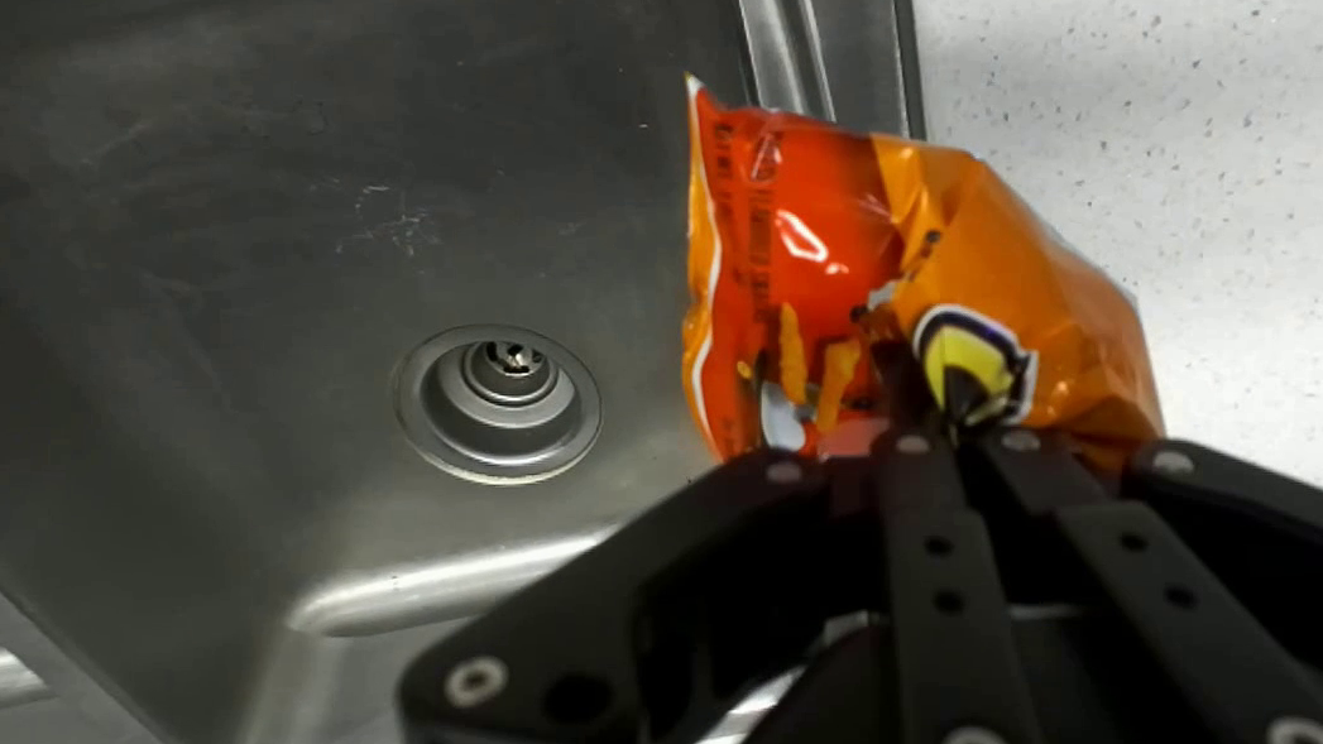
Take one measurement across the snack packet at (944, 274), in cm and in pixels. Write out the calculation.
Real size ~ 7.1 cm
Edges: (687, 270), (1107, 278)
Size in the image = sqrt((1107 - 687)**2 + (278 - 270)**2) = 420 px
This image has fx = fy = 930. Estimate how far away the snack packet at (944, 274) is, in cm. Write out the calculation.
Distance = focal length * real size / size in the image = 930 * 7.1 / 420 = 15.7 cm
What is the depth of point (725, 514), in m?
0.111
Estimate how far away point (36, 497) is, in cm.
42.2
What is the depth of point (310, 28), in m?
0.389
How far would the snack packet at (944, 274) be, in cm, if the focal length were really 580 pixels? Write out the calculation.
Distance = focal length * real size / size in the image = 580 * 7.1 / 420 = 9.8 cm
